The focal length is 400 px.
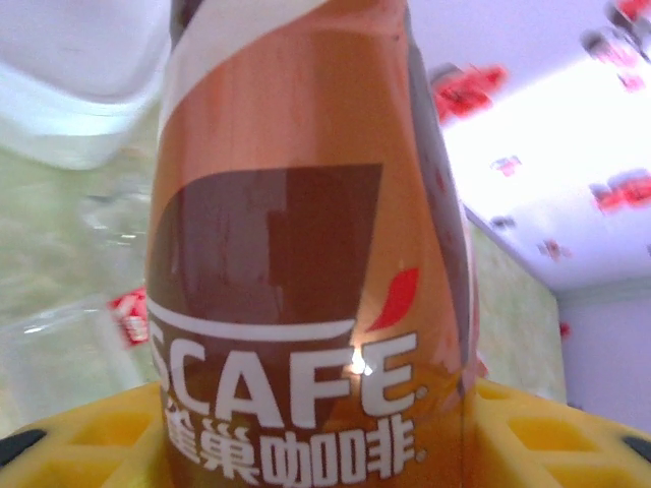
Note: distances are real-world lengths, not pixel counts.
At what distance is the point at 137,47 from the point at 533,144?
20.12 inches

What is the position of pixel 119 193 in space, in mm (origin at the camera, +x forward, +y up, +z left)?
(303, 38, 157)

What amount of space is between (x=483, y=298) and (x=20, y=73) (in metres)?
0.627

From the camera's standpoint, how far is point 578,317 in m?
0.858

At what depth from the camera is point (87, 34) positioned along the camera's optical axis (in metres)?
0.225

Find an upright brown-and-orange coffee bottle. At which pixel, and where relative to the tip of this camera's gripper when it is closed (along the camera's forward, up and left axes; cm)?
(295, 255), offset (-4.3, 2.8, 0.5)

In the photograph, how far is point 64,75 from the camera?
211 millimetres

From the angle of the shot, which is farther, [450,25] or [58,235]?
[450,25]

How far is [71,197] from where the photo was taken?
0.279 m

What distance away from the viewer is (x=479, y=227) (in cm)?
70.1

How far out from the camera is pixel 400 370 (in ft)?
0.180

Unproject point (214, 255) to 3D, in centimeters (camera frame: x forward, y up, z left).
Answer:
(5.4, -0.2, 1.5)

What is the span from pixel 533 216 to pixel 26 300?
703mm

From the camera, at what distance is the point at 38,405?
208mm

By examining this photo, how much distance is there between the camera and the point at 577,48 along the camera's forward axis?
431mm

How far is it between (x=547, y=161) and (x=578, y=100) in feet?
0.353

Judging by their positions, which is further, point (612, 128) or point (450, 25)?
point (612, 128)

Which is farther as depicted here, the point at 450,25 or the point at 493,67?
the point at 493,67
